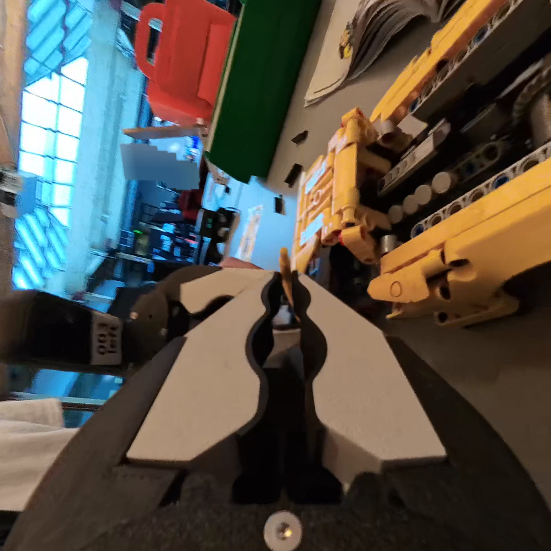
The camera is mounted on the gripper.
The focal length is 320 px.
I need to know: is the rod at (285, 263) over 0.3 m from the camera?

no

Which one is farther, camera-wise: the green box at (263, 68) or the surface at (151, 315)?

green box at (263, 68)

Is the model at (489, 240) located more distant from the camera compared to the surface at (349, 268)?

no

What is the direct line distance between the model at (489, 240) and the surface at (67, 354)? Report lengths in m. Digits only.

0.233

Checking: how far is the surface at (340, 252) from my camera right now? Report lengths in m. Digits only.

0.184

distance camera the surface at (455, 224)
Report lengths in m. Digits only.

0.103

